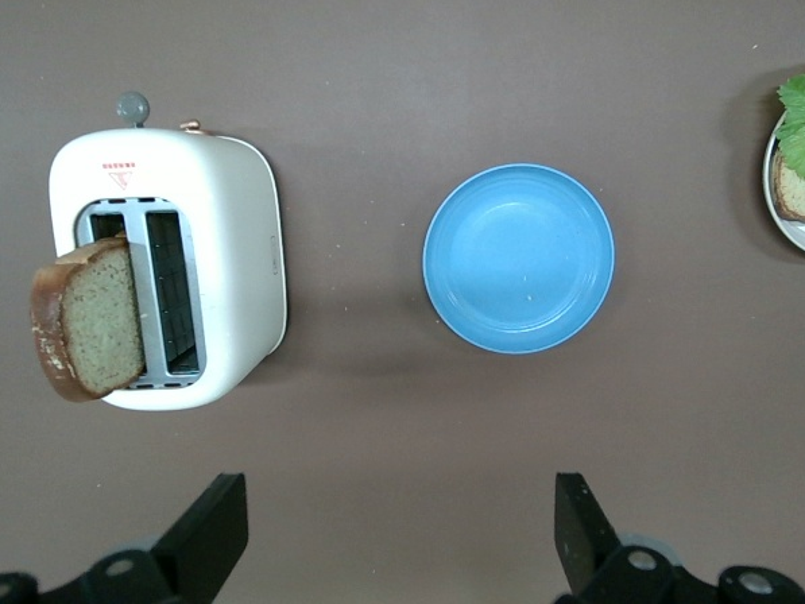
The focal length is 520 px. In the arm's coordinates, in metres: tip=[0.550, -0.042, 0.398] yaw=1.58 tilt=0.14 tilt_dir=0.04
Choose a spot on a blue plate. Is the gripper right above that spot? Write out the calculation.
Blue plate: at (519, 243)
Going straight down, the gripper lands at: (423, 264)
Offset right in the picture ≈ 0.102 m
Offset up in the picture ≈ 0.017 m
Picture right, in the arm's axes = (cos(yaw), sin(yaw)) = (cos(1.58), sin(1.58)) = (-0.009, 1.000)
Picture up, in the arm's axes = (-sin(yaw), cos(yaw)) = (-1.000, -0.009)
Move = offset right × picture right + offset up × picture up = 0.102 × (-0.009, 1.000) + 0.017 × (-1.000, -0.009) = (-0.018, 0.102) m
Target = tip + move = (0.550, -0.042) + (-0.018, 0.102) = (0.532, 0.060) m
Length of the move = √((-0.018)² + 0.102²) = 0.104 m
Lined up (within 0.02 m)? 0.104 ≥ 0.02, so no
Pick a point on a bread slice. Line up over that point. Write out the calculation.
Bread slice: at (82, 297)
Going straight down, the gripper lands at: (423, 264)
Offset right in the picture ≈ -0.226 m
Offset up in the picture ≈ 0.017 m, ignoring height (the point only appears below the landing spot because of the viewpoint)
Picture right, in the arm's axes = (cos(yaw), sin(yaw)) = (cos(1.58), sin(1.58)) = (-0.009, 1.000)
Picture up, in the arm's axes = (-sin(yaw), cos(yaw)) = (-1.000, -0.009)
Move = offset right × picture right + offset up × picture up = -0.226 × (-0.009, 1.000) + 0.017 × (-1.000, -0.009) = (-0.015, -0.226) m
Target = tip + move = (0.550, -0.042) + (-0.015, -0.226) = (0.535, -0.268) m
Length of the move = √((-0.015)² + (-0.226)²) = 0.226 m
Lined up before moving (within 0.02 m)? 0.226 ≥ 0.02, so no
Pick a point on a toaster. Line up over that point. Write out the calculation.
Toaster: at (190, 193)
Going straight down, the gripper lands at: (423, 264)
Offset right in the picture ≈ -0.168 m
Offset up in the picture ≈ 0.083 m
Picture right, in the arm's axes = (cos(yaw), sin(yaw)) = (cos(1.58), sin(1.58)) = (-0.009, 1.000)
Picture up, in the arm's axes = (-sin(yaw), cos(yaw)) = (-1.000, -0.009)
Move = offset right × picture right + offset up × picture up = -0.168 × (-0.009, 1.000) + 0.083 × (-1.000, -0.009) = (-0.081, -0.169) m
Target = tip + move = (0.550, -0.042) + (-0.081, -0.169) = (0.469, -0.211) m
Length of the move = √((-0.081)² + (-0.169)²) = 0.187 m
Lined up before moving (within 0.02 m)? 0.187 ≥ 0.02, so no
